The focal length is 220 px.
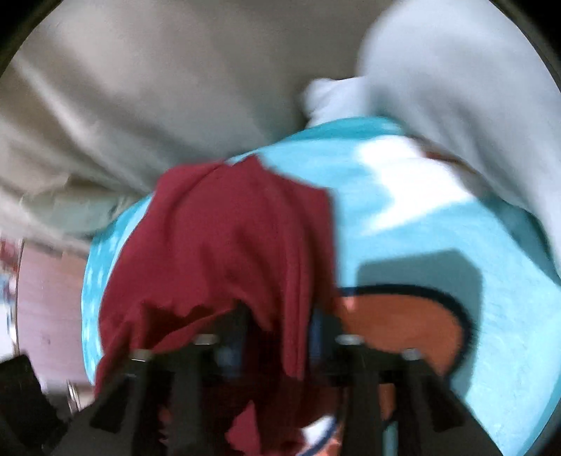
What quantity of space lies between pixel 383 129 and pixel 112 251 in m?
0.546

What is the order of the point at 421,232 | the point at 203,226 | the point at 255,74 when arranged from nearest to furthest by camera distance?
1. the point at 421,232
2. the point at 203,226
3. the point at 255,74

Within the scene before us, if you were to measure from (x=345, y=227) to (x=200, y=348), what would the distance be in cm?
12.0

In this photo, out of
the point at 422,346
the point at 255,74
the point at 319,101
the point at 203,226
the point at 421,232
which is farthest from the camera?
the point at 319,101

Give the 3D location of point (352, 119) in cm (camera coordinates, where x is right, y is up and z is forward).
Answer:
(7.1, 11.4, 17.0)

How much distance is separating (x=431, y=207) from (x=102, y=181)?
549 millimetres

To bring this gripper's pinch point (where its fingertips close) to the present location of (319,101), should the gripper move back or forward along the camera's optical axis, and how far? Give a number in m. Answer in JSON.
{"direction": "forward", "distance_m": 0.078}

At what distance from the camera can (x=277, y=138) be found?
27.6cm

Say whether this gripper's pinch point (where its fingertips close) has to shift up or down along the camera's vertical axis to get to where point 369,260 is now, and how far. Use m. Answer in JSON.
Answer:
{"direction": "up", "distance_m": 0.023}

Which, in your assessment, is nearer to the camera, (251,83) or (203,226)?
(203,226)

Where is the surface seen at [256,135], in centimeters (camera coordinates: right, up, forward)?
(-2.9, 14.4, 27.2)

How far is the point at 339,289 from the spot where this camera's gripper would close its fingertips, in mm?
41

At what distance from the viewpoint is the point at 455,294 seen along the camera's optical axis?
95 mm

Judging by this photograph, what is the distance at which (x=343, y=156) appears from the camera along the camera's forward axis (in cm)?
16.4

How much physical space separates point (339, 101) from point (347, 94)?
0.013 metres

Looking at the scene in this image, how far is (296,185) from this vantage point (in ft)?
0.492

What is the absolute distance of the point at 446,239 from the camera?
0.107 metres

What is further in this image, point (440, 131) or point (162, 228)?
point (162, 228)

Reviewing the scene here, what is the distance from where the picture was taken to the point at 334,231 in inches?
5.78

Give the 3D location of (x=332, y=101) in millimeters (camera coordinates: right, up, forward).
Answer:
(61, 153, 196)

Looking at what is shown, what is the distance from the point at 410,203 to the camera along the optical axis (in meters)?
0.126

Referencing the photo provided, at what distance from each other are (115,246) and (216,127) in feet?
1.154

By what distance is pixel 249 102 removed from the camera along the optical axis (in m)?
0.216

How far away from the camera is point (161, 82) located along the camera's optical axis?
16.7 cm

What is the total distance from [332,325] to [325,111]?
0.703ft

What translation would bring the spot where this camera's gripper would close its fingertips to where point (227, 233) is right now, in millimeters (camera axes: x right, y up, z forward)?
(-32, 41, 4)

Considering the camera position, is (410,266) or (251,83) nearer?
(410,266)
